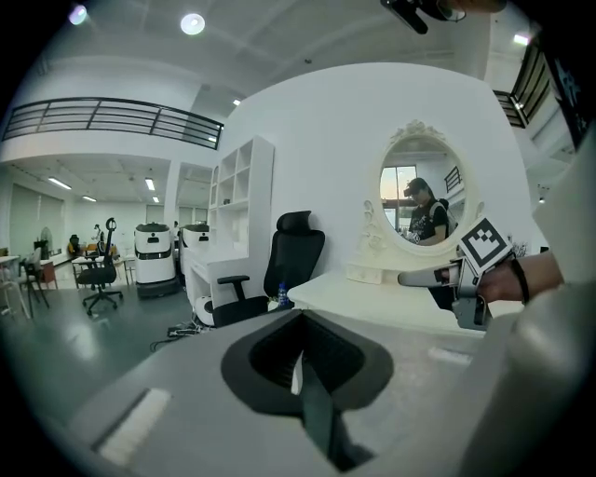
Tell me the distance from the camera to the point at (x=358, y=179).
(A) 20.0cm
(B) 40.3cm
(C) 80.9cm
(D) 10.0cm
(C)

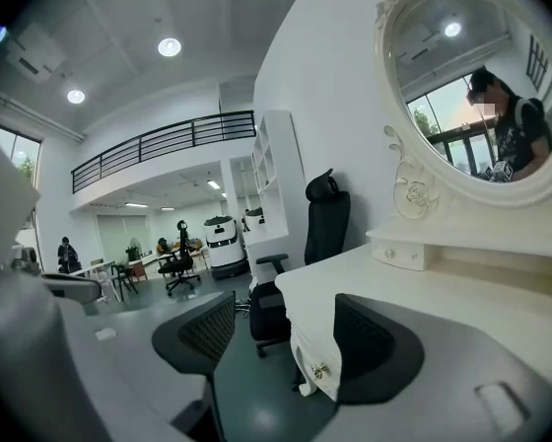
Tell me the distance from the camera to the point at (x=206, y=277).
(A) 257.9cm
(B) 510.6cm
(A)

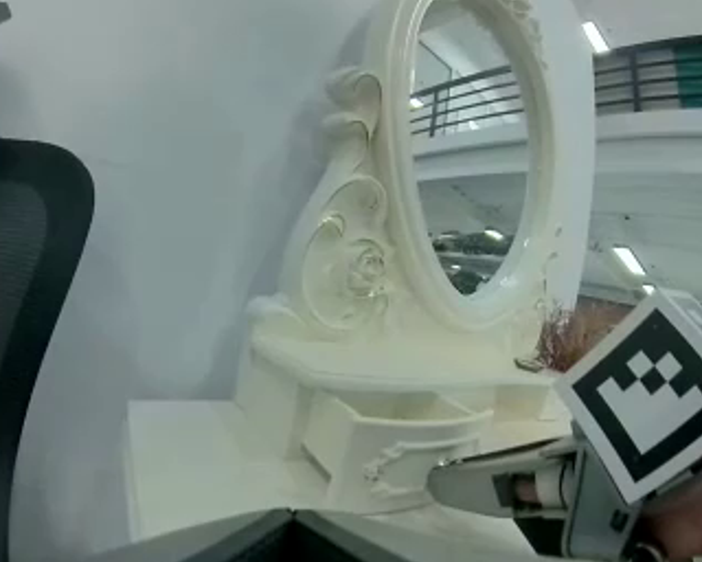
Tell me the distance from the camera to the point at (x=367, y=235).
(A) 41.3cm
(B) 19.2cm
(A)

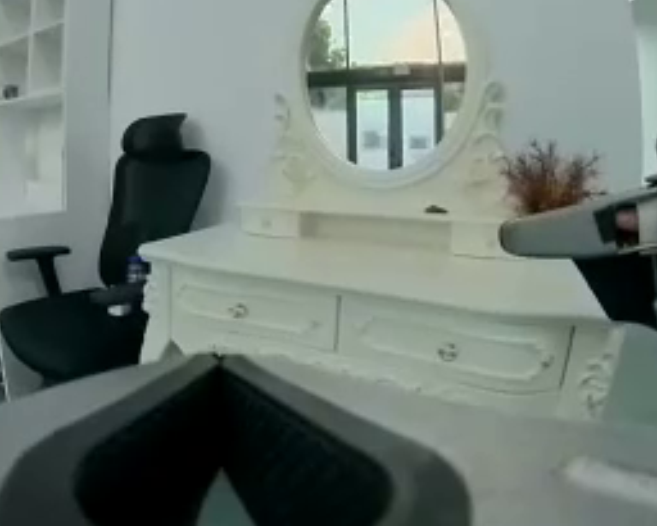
Tell me the distance from the camera to the point at (x=311, y=268).
(A) 80.9cm
(B) 676.3cm
(C) 333.3cm
(D) 164.2cm
(A)

